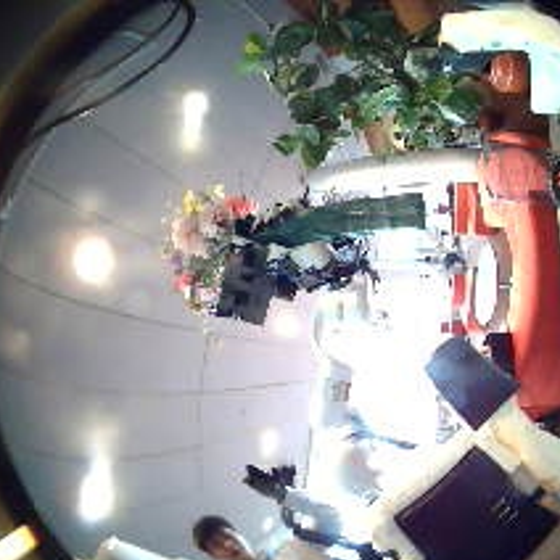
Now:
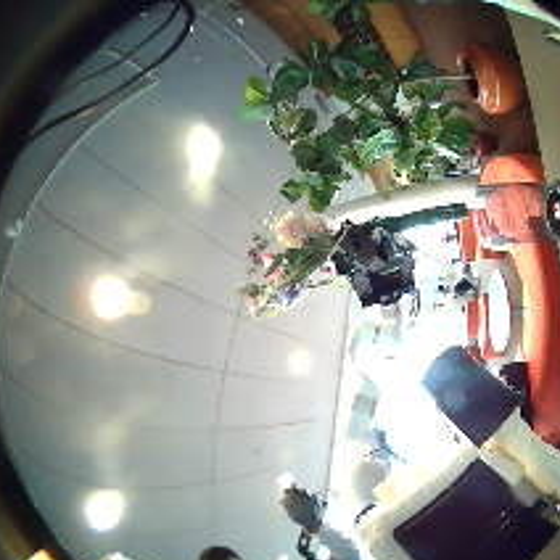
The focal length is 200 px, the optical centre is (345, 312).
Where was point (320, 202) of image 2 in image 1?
[315, 158]
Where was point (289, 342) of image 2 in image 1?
[274, 303]
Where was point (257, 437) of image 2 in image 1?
[242, 400]
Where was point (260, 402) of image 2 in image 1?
[245, 365]
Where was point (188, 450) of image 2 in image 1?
[174, 416]
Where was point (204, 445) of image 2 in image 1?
[190, 409]
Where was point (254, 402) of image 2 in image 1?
[239, 365]
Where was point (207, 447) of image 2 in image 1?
[192, 412]
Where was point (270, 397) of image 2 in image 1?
[255, 359]
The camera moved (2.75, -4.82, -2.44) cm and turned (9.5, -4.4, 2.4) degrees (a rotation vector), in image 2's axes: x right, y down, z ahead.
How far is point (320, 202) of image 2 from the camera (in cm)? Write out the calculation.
Same point in image 1: (315, 158)
Lens distortion: too large to triangulate
Depth ≈ 164.5 cm
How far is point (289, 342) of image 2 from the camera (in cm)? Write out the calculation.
Same point in image 1: (274, 303)
Lens distortion: small
Corrected for the turn = (274, 303) rotated by (-9.5, 4.4, -2.4) degrees = (291, 339)
Shift in y = 339 - 342 = -3 px, too small to triangulate
Depth ≈ 251.9 cm
